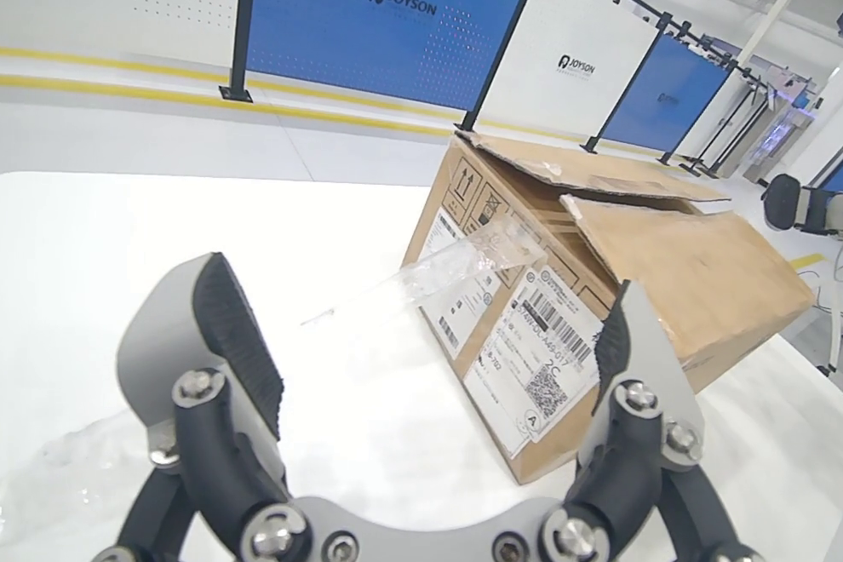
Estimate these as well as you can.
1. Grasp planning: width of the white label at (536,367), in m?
0.079
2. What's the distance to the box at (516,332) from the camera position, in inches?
11.7
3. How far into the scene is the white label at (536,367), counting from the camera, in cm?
28.4
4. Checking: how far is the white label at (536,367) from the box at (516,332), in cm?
2.8
